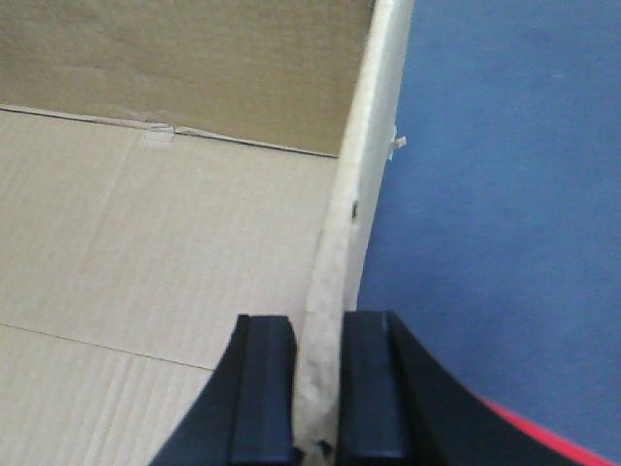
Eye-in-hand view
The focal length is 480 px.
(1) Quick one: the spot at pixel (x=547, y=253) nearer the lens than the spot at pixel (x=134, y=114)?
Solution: no
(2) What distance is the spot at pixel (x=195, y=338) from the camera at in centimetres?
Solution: 28.1
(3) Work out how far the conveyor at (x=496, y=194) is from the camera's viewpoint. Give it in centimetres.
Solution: 53.3
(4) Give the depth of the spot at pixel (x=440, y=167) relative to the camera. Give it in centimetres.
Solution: 52.6
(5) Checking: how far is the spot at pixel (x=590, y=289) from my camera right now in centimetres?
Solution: 47.1
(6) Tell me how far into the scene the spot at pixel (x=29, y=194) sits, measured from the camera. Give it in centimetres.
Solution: 33.1
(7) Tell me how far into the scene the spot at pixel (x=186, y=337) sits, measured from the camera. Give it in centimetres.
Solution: 28.2
